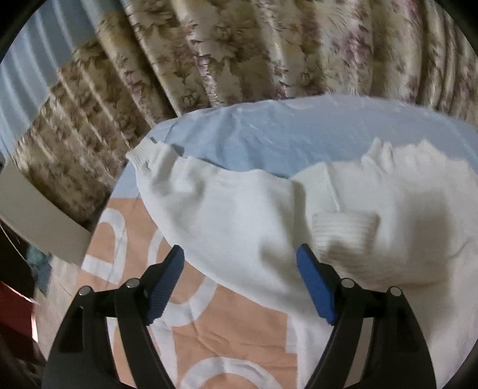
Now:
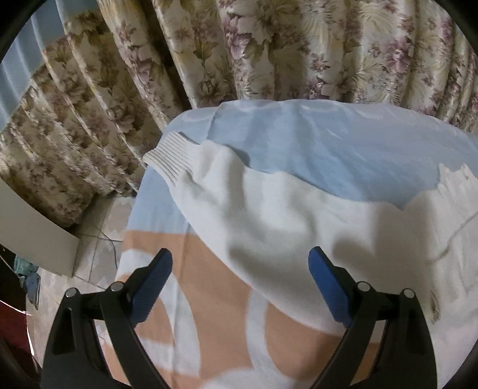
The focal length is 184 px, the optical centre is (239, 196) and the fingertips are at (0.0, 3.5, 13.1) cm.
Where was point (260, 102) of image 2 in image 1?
[208, 110]
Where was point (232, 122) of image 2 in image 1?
[183, 128]
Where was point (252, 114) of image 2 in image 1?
[196, 120]
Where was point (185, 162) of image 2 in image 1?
[146, 156]
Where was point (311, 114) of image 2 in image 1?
[241, 114]
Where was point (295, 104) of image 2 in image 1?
[234, 108]
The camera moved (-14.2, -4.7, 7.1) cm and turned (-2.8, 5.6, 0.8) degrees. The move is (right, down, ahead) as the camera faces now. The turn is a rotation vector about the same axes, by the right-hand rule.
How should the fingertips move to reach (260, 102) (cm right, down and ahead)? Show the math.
Same point in image 1: (208, 110)
Lens distortion: too large to triangulate
Depth by eye ≈ 27.6 cm
Right of the camera ≈ 3.5 cm
Down from the camera ≈ -15.6 cm
Offset = (right, down, depth) - fingertips = (3.5, -15.6, 27.6) - (0.0, 3.5, 13.1) = (3.5, -19.1, 14.5) cm
If I closed now, would that point be between the fingertips? no
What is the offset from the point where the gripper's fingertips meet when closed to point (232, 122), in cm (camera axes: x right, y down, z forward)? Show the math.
Same point in image 1: (183, 128)
Lens distortion: too large to triangulate
Depth by eye ≈ 25.6 cm
Right of the camera ≈ -1.0 cm
Down from the camera ≈ -10.9 cm
Offset = (right, down, depth) - fingertips = (-1.0, -10.9, 25.6) - (0.0, 3.5, 13.1) = (-1.0, -14.4, 12.5) cm
If I closed now, would that point be between the fingertips? no
